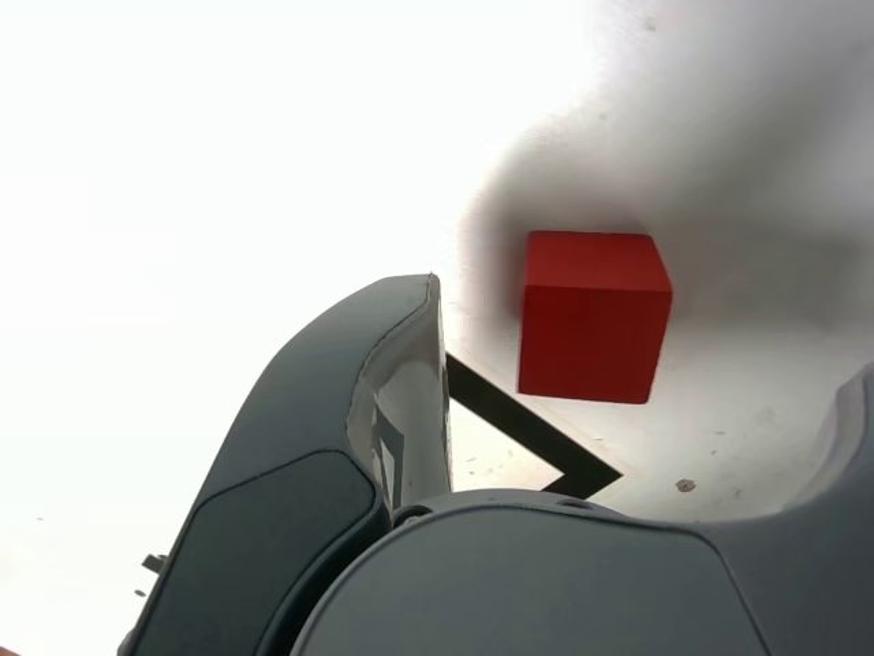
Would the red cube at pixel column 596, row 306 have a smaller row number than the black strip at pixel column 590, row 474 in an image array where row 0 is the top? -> Yes
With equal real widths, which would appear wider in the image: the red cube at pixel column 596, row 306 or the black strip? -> The red cube
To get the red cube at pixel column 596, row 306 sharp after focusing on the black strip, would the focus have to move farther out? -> No
